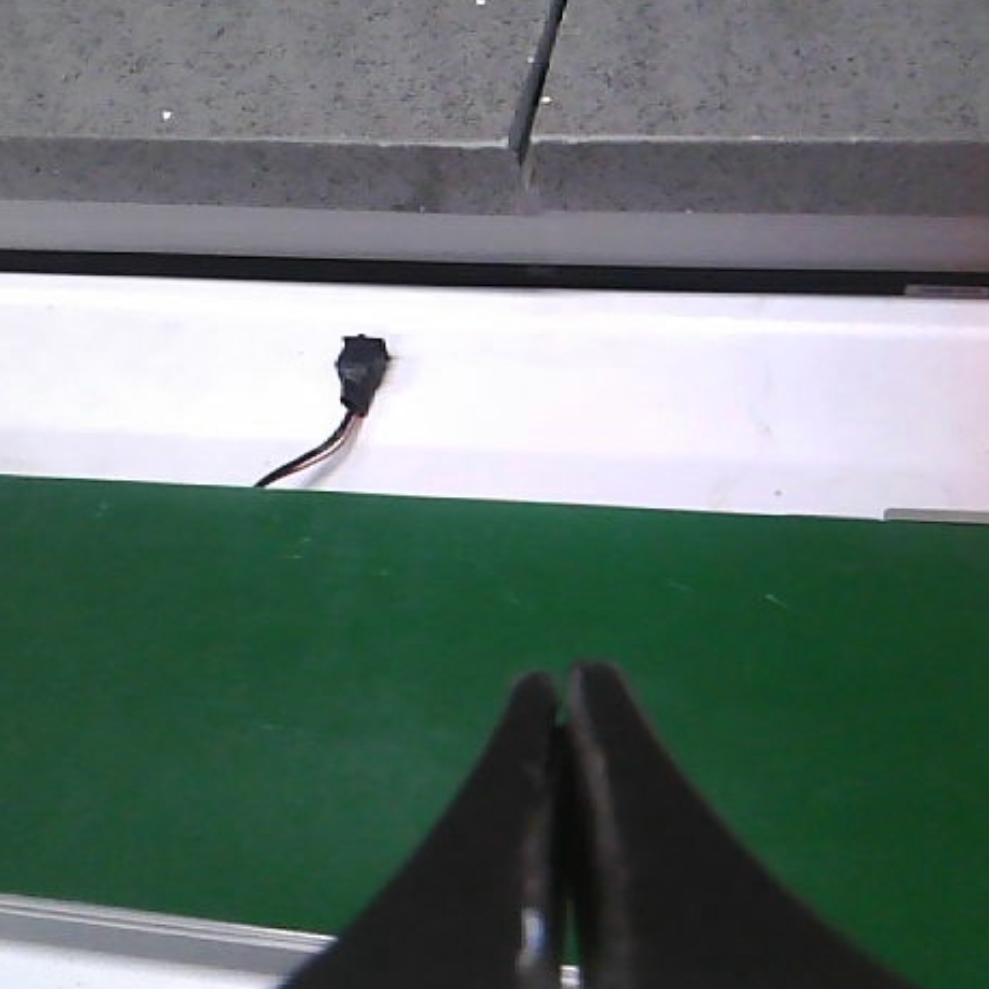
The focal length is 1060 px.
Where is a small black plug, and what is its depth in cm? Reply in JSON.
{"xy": [363, 358], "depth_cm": 50.5}
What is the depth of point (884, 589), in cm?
34.1
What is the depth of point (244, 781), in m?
0.33
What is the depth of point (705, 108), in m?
0.46
